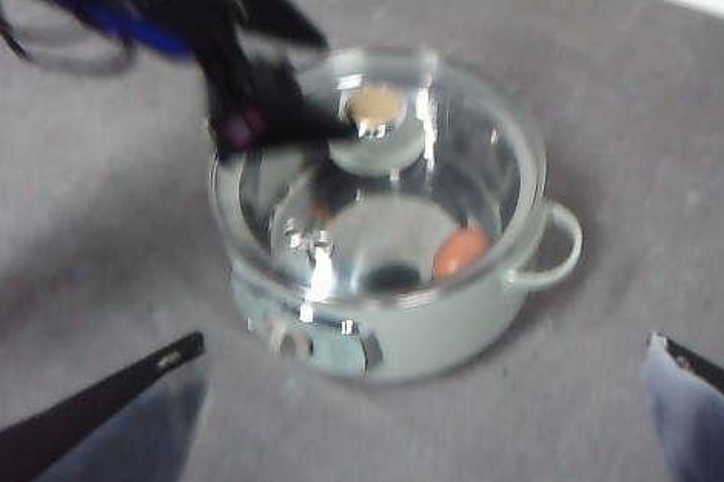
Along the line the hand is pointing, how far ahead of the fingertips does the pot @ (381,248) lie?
In the pointing direction, the distance still to close between the jaws and the pot @ (381,248) is 41.4 cm.
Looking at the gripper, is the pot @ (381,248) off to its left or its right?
Relative to my fingers, the pot @ (381,248) is on my left.
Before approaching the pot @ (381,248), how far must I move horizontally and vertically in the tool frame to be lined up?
Aligning the claw with the pot @ (381,248) in gripper coordinates takes 3.9 cm to the left and 16.2 cm down.
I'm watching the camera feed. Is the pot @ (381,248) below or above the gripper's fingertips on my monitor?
In the shot, the pot @ (381,248) is above the gripper's fingertips.
